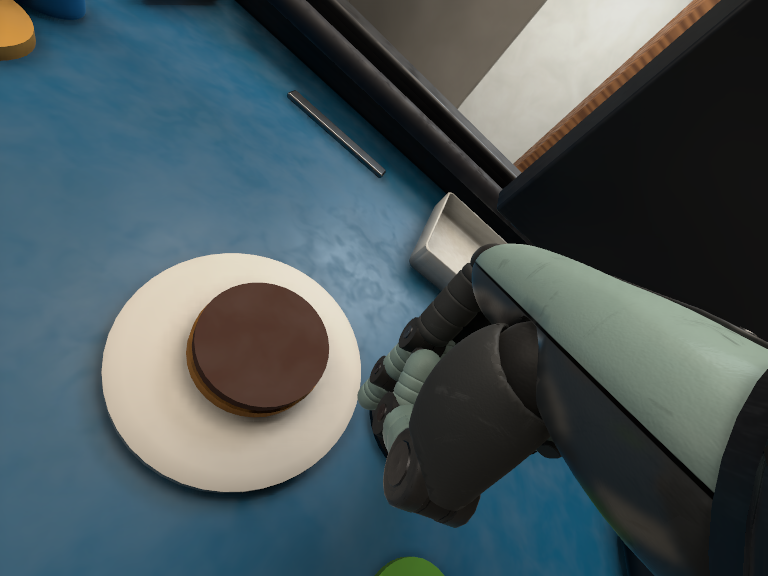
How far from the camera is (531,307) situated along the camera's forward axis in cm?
7.7

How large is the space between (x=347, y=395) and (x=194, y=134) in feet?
1.146

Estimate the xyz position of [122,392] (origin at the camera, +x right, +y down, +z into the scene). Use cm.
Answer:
(-17.5, 7.0, 22.0)

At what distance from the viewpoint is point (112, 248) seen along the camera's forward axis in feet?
0.906

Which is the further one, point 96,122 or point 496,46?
point 496,46

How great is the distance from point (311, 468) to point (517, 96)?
4.076 m

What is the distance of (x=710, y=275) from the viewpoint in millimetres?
164

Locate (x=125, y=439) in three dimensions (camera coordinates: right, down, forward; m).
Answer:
(-0.167, 0.098, 0.213)

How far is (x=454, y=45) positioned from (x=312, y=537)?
176.3cm

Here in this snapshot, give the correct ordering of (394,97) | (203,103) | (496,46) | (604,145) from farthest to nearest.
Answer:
(496,46) → (394,97) → (203,103) → (604,145)

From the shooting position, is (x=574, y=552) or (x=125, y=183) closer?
(x=125, y=183)

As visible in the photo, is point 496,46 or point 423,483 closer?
point 423,483

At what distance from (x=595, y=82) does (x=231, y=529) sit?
4208 millimetres

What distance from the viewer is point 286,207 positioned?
1.356ft

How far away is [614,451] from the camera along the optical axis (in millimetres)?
48

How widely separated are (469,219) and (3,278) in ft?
1.959

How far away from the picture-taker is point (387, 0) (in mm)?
1417

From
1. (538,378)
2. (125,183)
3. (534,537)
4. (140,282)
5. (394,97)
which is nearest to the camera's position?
(538,378)

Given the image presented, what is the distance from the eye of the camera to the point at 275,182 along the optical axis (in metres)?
0.424

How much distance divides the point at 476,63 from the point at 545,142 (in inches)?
51.15

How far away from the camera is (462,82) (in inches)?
59.56

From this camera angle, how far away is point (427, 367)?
0.410 ft

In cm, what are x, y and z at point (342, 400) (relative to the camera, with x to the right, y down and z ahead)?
(-3.9, 10.5, 30.6)
